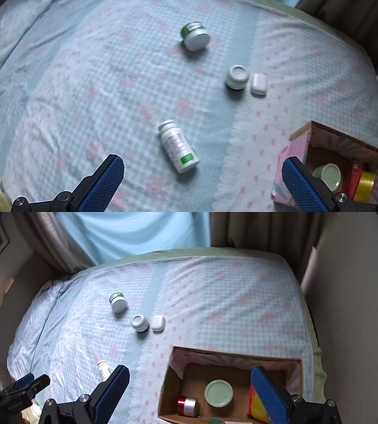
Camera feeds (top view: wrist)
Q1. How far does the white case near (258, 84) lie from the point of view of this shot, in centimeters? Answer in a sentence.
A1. The estimated depth of the white case near (258, 84) from the camera is 46 centimeters.

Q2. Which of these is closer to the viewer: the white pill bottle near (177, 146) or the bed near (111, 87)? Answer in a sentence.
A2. Between the white pill bottle near (177, 146) and the bed near (111, 87), the lens is nearest to the white pill bottle.

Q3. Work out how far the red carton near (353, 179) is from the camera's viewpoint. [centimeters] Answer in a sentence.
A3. From the lens, the red carton near (353, 179) is about 33 centimeters away.

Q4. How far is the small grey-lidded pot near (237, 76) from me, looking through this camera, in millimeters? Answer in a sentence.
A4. Measured from the camera, the small grey-lidded pot near (237, 76) is 434 millimeters away.

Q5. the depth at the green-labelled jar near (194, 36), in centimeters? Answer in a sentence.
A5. The camera sees the green-labelled jar near (194, 36) at a depth of 46 centimeters.

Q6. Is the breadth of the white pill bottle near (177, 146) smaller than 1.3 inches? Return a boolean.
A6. False

